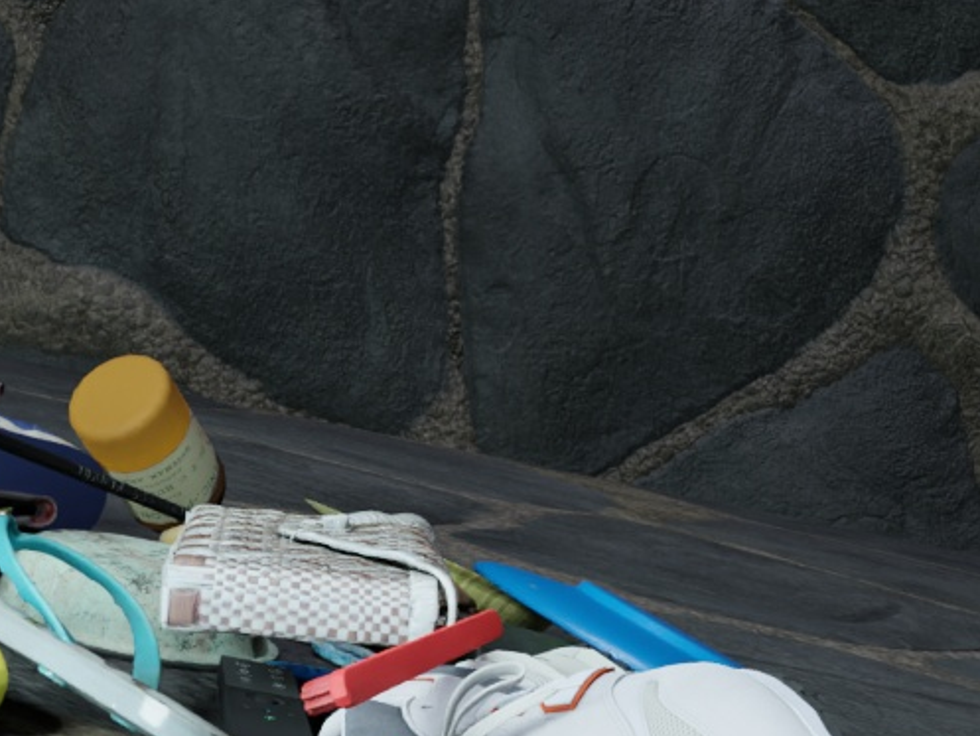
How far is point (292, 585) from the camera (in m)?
0.796
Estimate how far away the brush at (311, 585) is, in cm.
101.2
